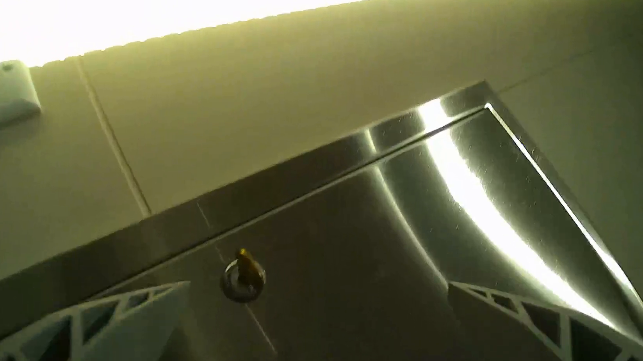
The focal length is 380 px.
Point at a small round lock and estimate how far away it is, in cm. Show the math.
Pixel: (243, 281)
Endpoints: (230, 298), (256, 262)
Apparent size = √((256 − 230)² + (298 − 262)²) = 44 px
Physical size ≈ 2.2 cm
Distance from the camera = focal length × physical size ÷ apparent size = 380 × 2.2 ÷ 44 = 19.0 cm
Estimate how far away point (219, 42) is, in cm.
26.5
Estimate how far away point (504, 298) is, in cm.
9.1
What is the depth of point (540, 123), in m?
0.351
